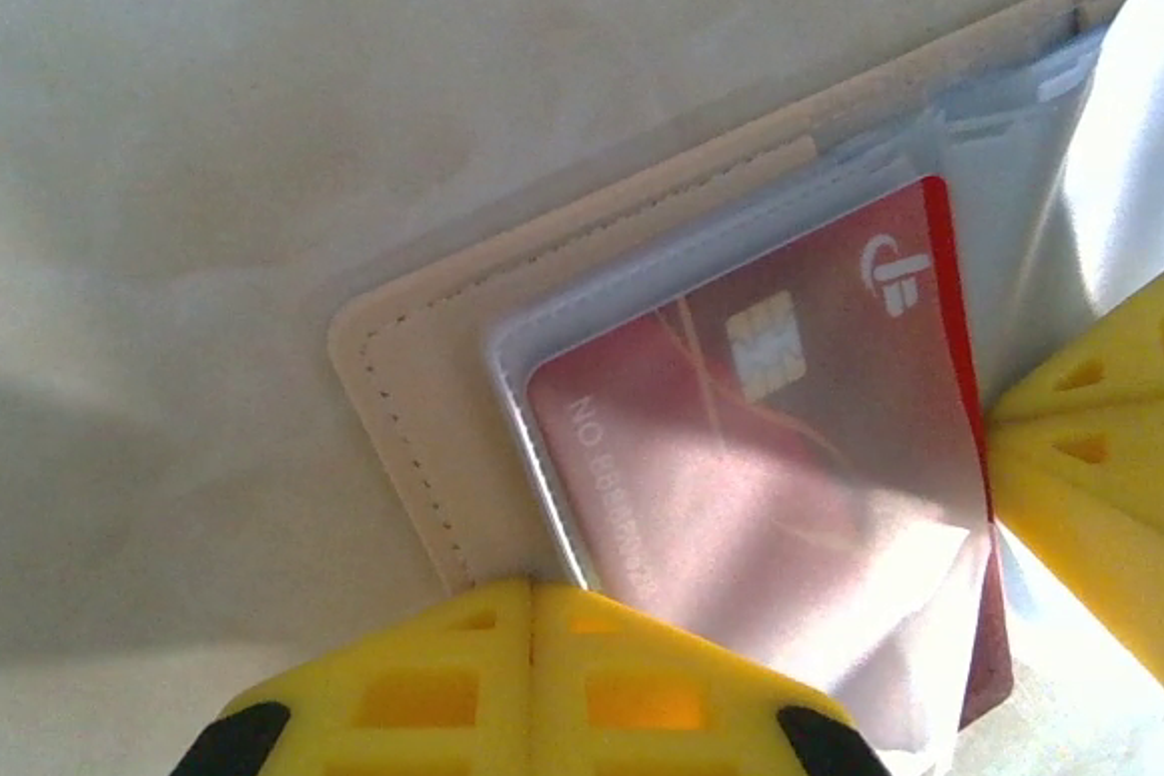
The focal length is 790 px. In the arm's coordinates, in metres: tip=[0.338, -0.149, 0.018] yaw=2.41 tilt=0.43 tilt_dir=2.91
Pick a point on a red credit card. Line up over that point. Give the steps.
Red credit card: pixel (780, 430)
Going straight down, the gripper lands at: (518, 602)
Offset right in the image ≈ 0.028 m
Offset up in the image ≈ 0.024 m
Image right, in the arm's axes = (cos(yaw), sin(yaw)) = (cos(2.41), sin(2.41)) = (-0.744, 0.668)
Image up, in the arm's axes = (-sin(yaw), cos(yaw)) = (-0.668, -0.744)
Move = offset right * image right + offset up * image up = 0.028 * (-0.744, 0.668) + 0.024 * (-0.668, -0.744) = (-0.037, 0.001) m
Target = tip + move = (0.338, -0.149) + (-0.037, 0.001) = (0.301, -0.148) m
Length of the move = sqrt((-0.037)^2 + 0.001^2) = 0.037 m
Lined up to begin with (within 0.02 m)? 0.037 >= 0.02, so no
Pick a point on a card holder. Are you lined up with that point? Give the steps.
Card holder: pixel (409, 430)
Going straight down, the gripper lands at: (518, 602)
Offset right in the image ≈ -0.013 m
Offset up in the image ≈ 0.026 m
Image right, in the arm's axes = (cos(yaw), sin(yaw)) = (cos(2.41), sin(2.41)) = (-0.744, 0.668)
Image up, in the arm's axes = (-sin(yaw), cos(yaw)) = (-0.668, -0.744)
Move = offset right * image right + offset up * image up = -0.013 * (-0.744, 0.668) + 0.026 * (-0.668, -0.744) = (-0.008, -0.028) m
Target = tip + move = (0.338, -0.149) + (-0.008, -0.028) = (0.330, -0.177) m
Length of the move = sqrt((-0.008)^2 + (-0.028)^2) = 0.029 m
Lined up (within 0.02 m)? 0.029 >= 0.02, so no
